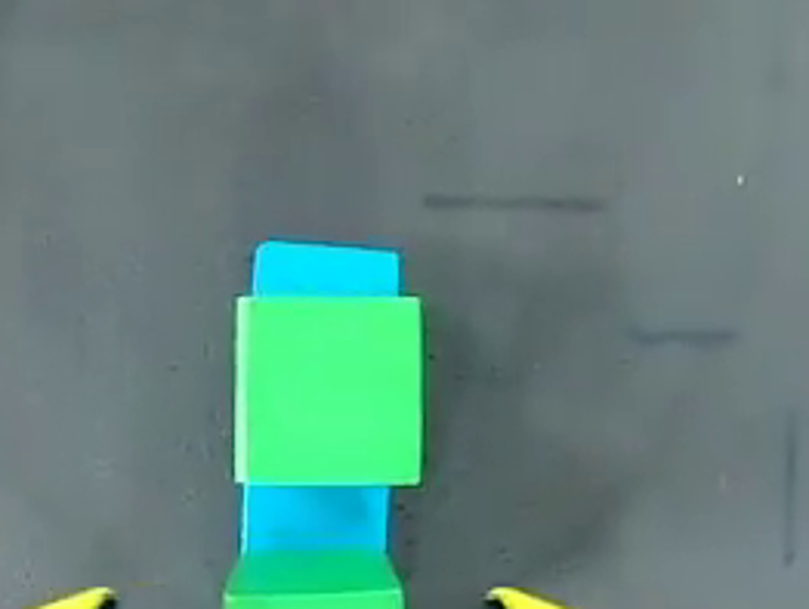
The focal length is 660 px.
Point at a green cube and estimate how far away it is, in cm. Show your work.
Location: (328, 366)
Opposite edges: (236, 391), (421, 391)
Apparent size = 421 - 236 = 185 px
Physical size ~ 2.9 cm
Depth = focal length * physical size / apparent size = 660 * 2.9 / 185 = 10.3 cm
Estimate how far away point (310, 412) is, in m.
0.103
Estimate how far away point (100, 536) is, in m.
0.157
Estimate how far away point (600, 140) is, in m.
0.166
